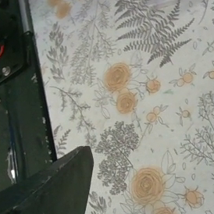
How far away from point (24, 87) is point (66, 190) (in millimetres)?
433

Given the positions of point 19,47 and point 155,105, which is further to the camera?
point 19,47

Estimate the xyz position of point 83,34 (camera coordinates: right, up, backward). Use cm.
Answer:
(-3.1, 10.4, -49.9)

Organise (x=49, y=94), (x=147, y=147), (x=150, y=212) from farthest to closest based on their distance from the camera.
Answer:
(x=49, y=94)
(x=147, y=147)
(x=150, y=212)

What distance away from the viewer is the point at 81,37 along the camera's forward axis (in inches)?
19.70

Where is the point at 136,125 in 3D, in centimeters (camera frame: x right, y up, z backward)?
(3.5, -2.1, -39.5)

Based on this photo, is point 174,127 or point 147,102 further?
point 147,102

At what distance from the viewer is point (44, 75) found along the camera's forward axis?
518 millimetres

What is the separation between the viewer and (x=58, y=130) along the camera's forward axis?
1.518ft

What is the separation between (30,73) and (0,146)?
116mm

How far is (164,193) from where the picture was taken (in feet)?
1.14

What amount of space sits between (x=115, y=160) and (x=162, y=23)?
0.18m

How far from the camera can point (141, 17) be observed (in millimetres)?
447

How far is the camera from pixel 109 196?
0.38 metres

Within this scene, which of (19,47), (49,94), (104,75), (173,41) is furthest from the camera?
(19,47)

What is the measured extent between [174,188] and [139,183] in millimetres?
43

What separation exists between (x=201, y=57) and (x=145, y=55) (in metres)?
0.08

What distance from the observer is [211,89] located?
354mm

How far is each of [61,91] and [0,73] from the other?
0.447 feet

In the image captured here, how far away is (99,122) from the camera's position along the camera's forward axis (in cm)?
42.8

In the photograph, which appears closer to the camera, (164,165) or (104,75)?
(164,165)

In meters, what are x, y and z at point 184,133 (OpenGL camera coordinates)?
(0.084, -0.028, -0.355)

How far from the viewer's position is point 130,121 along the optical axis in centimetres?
40.1
